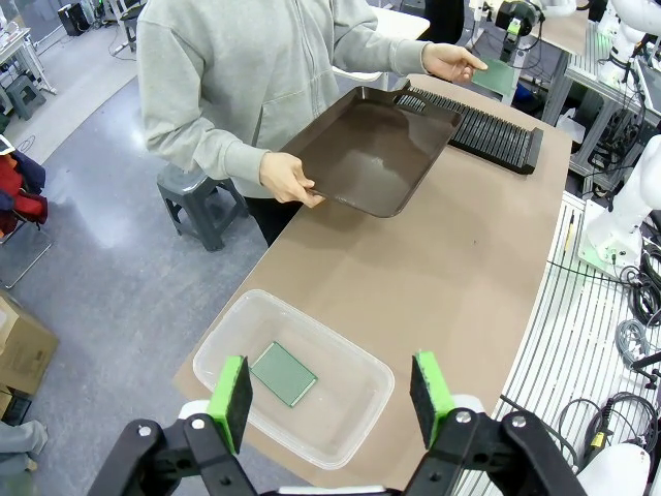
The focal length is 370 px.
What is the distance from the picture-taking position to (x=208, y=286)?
1797mm

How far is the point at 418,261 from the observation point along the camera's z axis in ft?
2.67

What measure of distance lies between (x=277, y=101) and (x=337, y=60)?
244 mm

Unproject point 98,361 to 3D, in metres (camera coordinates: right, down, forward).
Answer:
(-1.193, 0.559, 1.596)

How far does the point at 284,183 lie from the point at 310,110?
302 mm

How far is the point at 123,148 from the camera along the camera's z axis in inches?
93.43

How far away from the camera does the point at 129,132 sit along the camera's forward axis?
2452mm

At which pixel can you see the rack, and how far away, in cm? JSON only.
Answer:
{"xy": [485, 128], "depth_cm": 98.8}

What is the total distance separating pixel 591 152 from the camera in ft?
5.84

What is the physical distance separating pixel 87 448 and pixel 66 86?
3.63 metres

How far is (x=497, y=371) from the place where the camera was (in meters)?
0.68

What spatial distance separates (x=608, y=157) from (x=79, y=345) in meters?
3.26

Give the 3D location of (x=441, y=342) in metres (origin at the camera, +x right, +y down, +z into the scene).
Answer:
(0.225, 0.184, 0.722)

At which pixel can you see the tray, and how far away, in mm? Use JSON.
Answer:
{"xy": [372, 155], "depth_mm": 749}

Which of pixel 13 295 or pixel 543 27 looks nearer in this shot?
pixel 543 27

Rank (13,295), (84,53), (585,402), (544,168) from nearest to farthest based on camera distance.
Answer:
1. (585,402)
2. (544,168)
3. (13,295)
4. (84,53)

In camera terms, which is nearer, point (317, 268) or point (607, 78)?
point (317, 268)

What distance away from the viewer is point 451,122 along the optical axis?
767 mm

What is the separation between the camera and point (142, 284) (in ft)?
5.95
